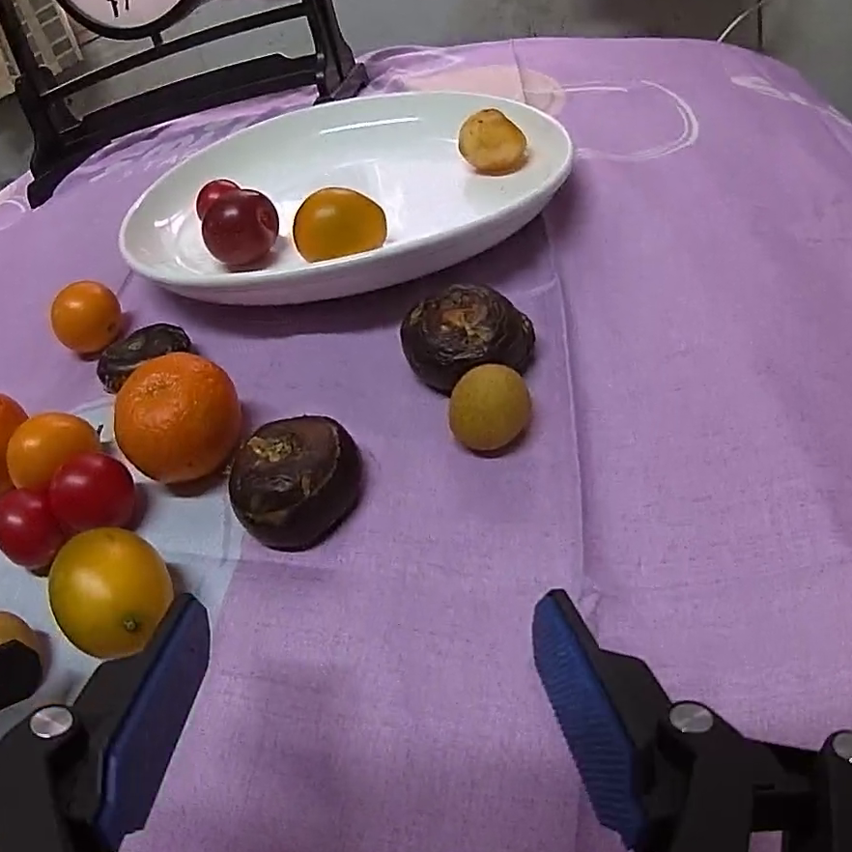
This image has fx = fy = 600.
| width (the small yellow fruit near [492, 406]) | 0.026 meters |
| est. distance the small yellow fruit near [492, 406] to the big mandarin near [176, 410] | 0.100 meters |
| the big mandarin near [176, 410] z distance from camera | 0.184 meters |
